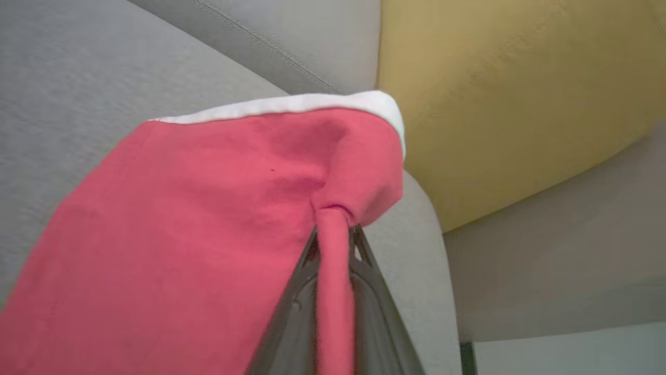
Query: At what distance from the camera does the spot at 188,207 appear?
Result: 0.116 m.
Query: At what distance from the camera does the yellow backrest @ 494,104 appear?
Result: 0.347 m.
Query: At what distance from the camera does the spot at 165,262 appear?
Result: 0.110 m.
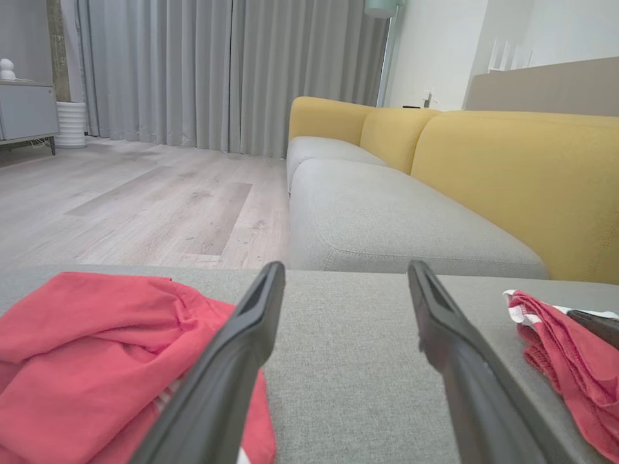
Query: At what distance from the camera does the low cabinet @ 22,109 appear?
Result: 2.102 m.
Query: At what distance from the camera does the spot at 247,158 appear?
Result: 3.278 m.
Query: At what distance from the camera does the spot at 532,309 appear?
Result: 0.261 m.
